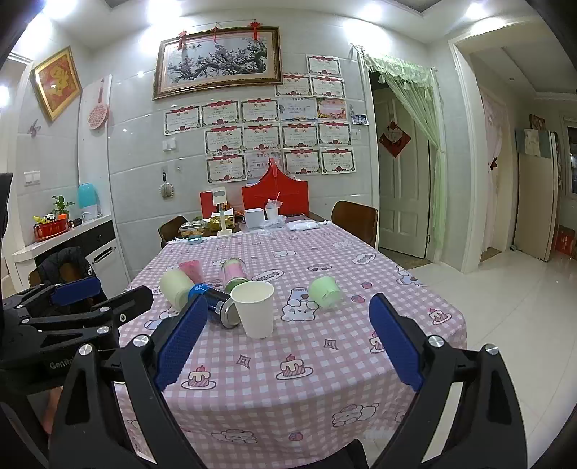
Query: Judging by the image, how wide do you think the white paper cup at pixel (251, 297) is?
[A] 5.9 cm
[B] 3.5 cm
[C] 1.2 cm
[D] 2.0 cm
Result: [A]
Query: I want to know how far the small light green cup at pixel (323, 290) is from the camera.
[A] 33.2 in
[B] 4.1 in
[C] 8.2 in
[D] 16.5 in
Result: [D]
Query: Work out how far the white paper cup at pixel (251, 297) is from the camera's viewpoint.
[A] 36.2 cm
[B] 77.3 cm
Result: [A]
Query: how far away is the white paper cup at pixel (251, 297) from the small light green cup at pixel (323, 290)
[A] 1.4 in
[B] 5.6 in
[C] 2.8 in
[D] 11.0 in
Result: [B]
